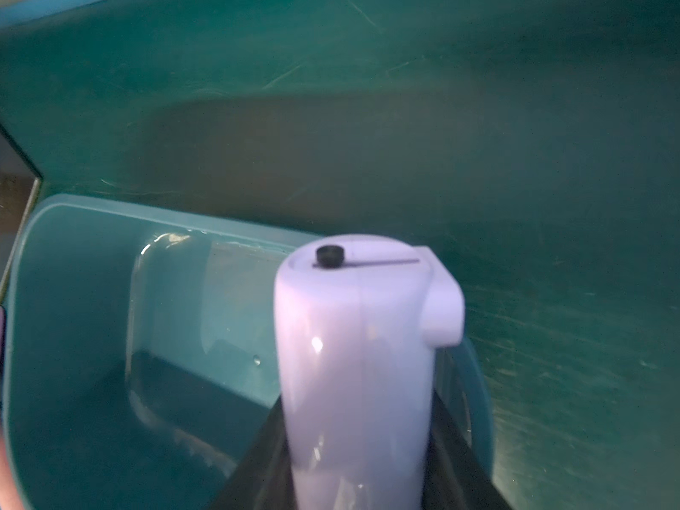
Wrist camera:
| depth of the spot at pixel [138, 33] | 22.3 centimeters |
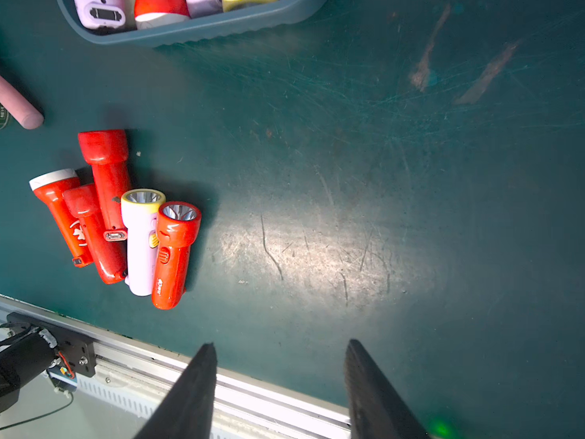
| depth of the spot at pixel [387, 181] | 25.0 centimeters |
